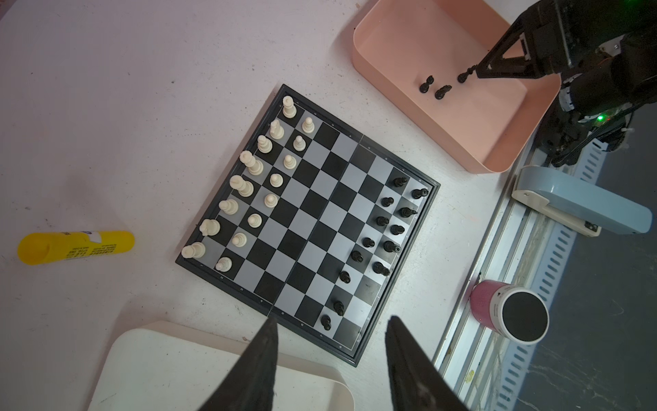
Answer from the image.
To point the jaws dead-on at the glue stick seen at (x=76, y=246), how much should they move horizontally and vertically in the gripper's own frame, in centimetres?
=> In the gripper frame, pointing the fingers straight at the glue stick seen at (x=76, y=246) calls for a shift of 23.4 centimetres to the left and 4.3 centimetres down.
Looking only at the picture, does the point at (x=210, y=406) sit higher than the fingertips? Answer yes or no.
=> No.
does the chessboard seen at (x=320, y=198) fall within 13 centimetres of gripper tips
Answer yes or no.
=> No
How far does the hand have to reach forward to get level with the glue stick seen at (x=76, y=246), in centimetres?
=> Something like 11.6 centimetres.
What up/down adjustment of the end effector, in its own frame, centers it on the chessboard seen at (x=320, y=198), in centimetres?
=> In the gripper frame, the vertical correction needed to align with the chessboard seen at (x=320, y=198) is 4.1 centimetres down.
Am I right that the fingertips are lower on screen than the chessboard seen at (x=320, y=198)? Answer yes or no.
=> Yes.
